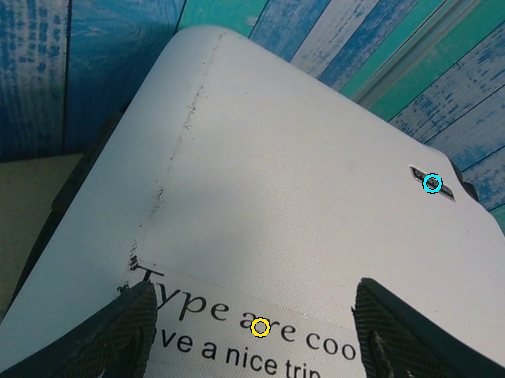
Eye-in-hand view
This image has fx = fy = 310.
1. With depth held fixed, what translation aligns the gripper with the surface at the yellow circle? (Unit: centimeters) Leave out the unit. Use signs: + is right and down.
(0.2, 4.1)
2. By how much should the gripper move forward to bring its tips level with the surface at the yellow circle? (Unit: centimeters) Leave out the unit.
2.1
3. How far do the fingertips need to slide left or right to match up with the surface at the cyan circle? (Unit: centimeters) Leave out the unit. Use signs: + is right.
16.1
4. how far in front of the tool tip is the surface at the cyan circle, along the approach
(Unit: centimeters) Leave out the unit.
18.1
